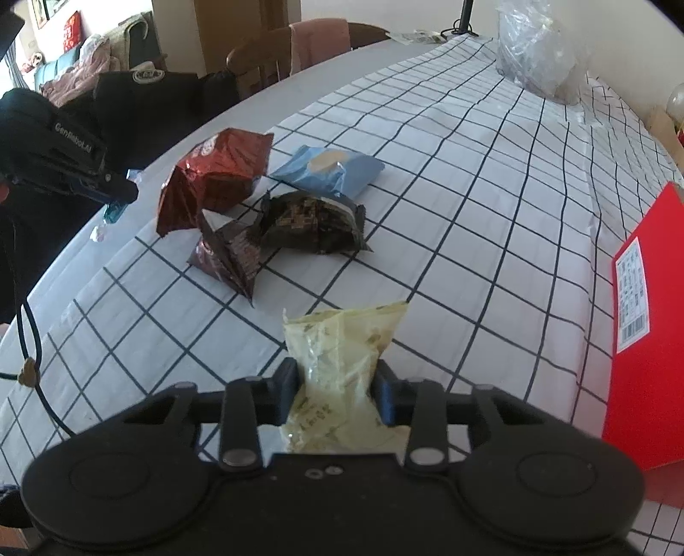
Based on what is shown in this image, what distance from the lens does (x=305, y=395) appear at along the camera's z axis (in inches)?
4.75

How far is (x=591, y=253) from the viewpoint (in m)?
0.23

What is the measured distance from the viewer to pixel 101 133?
0.45m

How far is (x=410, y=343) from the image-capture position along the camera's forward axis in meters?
0.19

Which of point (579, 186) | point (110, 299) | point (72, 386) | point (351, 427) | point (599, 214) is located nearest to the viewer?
point (351, 427)

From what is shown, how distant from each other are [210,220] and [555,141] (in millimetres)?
437

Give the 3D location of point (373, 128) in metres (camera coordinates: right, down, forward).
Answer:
(0.041, -0.178, 0.316)

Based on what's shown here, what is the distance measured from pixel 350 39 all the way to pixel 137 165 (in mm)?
602

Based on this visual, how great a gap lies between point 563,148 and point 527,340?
32.5cm

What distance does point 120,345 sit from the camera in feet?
0.60

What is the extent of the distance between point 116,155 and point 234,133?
49.1cm

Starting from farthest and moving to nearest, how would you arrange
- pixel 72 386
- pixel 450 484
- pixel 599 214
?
pixel 599 214 > pixel 72 386 > pixel 450 484

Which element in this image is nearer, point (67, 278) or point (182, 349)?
point (182, 349)

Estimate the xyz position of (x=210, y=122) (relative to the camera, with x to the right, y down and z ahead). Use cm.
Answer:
(-16.1, -21.6, 34.3)

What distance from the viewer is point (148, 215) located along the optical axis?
0.823 ft

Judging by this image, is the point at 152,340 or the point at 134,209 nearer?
the point at 152,340

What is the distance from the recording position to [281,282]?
209 mm

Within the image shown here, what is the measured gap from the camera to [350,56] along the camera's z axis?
1.595ft

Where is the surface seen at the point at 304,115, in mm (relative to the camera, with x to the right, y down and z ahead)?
(-37, -209, 336)

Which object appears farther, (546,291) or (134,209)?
(134,209)

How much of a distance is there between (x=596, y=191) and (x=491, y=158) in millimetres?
156

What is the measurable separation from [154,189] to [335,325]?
258mm

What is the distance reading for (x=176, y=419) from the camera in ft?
0.22
